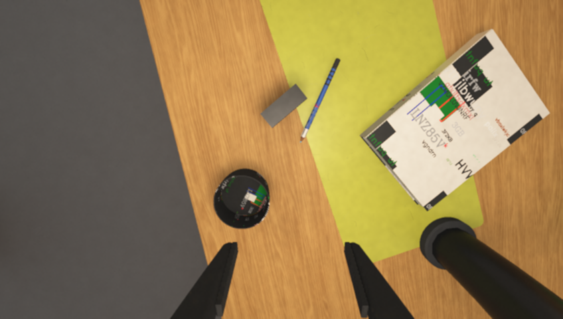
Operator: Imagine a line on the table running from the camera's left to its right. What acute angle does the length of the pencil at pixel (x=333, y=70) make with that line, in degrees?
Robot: Around 66°
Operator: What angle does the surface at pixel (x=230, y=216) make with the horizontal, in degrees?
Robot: Around 88°
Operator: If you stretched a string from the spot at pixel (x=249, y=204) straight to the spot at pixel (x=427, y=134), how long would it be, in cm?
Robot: Around 29.8 centimetres
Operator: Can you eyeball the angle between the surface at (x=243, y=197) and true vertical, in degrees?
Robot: Around 90°
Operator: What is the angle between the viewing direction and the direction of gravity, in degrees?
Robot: Around 11°
